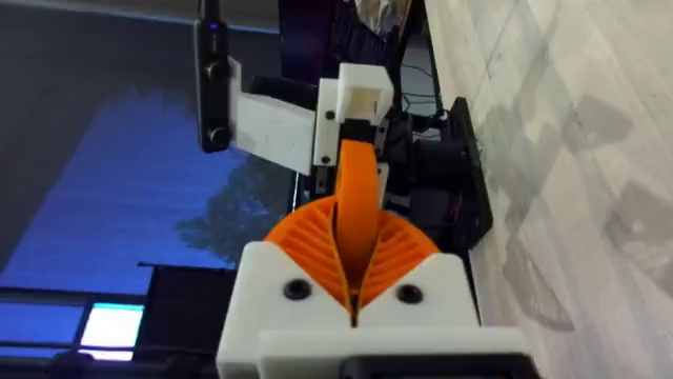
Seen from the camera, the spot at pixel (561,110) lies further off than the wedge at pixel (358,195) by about 14cm.
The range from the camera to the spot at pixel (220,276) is 191cm.
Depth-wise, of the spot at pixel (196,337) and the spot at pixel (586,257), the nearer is the spot at pixel (586,257).
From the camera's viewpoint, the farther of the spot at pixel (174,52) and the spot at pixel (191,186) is the spot at pixel (174,52).
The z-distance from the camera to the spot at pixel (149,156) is 257cm.
